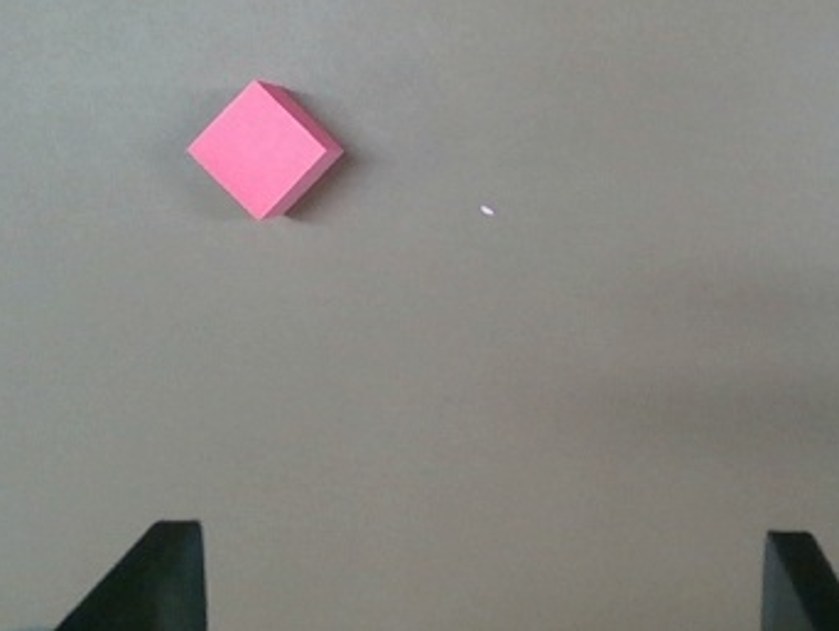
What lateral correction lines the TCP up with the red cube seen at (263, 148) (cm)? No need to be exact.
For the fingers to line up with the red cube seen at (263, 148), the hand should shift 16 cm left.

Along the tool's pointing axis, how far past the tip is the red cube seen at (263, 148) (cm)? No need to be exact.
Along the tool axis, the red cube seen at (263, 148) sits beyond the tool tip by 40 cm.

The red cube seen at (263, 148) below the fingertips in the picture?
No.

